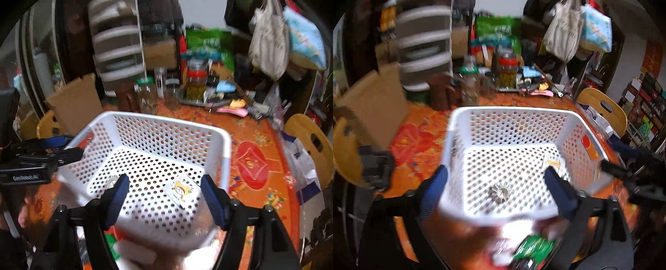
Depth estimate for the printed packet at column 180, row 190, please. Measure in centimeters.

Roughly 25.9 cm.

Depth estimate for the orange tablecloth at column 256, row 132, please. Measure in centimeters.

Roughly 38.8 cm.

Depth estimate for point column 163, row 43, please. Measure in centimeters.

Roughly 69.4 cm.

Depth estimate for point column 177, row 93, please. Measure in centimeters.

Roughly 48.2 cm.

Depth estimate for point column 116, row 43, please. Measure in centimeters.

Roughly 39.2 cm.

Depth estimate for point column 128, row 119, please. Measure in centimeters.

Roughly 29.8 cm.

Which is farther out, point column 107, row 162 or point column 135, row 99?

Point column 135, row 99.

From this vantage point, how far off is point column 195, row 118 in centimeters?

Roughly 47.6 cm.

